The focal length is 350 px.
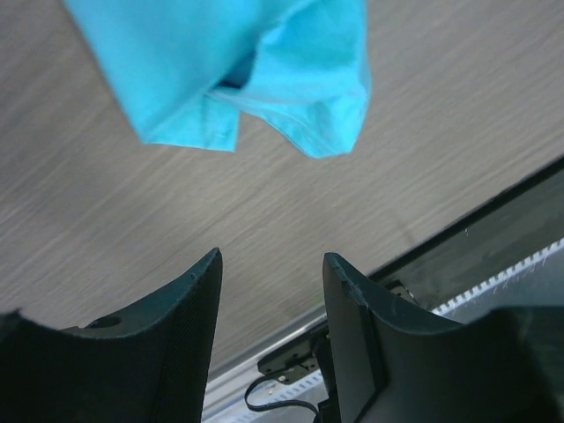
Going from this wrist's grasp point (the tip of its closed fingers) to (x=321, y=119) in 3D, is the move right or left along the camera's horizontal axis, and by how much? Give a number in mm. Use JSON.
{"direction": "right", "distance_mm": 27}

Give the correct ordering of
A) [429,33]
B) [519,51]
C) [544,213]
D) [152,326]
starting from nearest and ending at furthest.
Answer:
[152,326] < [429,33] < [519,51] < [544,213]

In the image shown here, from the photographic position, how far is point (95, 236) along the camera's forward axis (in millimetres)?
267

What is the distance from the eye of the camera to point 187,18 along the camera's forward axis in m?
0.170

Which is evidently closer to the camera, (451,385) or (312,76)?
(451,385)

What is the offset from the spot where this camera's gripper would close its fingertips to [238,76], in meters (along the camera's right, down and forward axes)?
(-0.021, -0.093, 0.039)

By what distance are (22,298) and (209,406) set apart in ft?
0.917

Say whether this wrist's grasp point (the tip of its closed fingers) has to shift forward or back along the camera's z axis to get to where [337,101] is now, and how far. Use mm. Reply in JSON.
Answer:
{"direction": "forward", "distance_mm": 53}

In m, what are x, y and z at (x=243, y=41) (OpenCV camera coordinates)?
(-0.020, -0.087, 0.175)

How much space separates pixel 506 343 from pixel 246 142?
0.738 ft

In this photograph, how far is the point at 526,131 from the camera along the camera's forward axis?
29.3 cm

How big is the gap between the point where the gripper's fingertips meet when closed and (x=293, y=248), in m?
0.170

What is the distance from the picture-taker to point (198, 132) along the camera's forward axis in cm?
23.2

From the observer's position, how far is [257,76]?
0.166 m

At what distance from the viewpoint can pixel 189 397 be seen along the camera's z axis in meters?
0.090

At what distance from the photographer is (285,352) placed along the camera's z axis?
16.23 inches

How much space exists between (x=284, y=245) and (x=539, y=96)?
0.794ft

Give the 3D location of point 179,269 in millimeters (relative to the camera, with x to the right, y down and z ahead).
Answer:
(-91, 49, 305)

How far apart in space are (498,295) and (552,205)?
0.143 m

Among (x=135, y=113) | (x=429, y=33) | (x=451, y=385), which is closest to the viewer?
(x=451, y=385)

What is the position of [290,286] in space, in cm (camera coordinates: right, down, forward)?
(0.8, 7.4, 35.1)

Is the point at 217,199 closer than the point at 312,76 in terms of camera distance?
No

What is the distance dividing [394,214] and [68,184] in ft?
0.872

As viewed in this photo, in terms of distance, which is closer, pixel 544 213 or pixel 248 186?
pixel 248 186

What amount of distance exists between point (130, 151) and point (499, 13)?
0.263 m

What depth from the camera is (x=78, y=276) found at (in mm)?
287

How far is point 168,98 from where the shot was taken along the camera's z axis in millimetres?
196
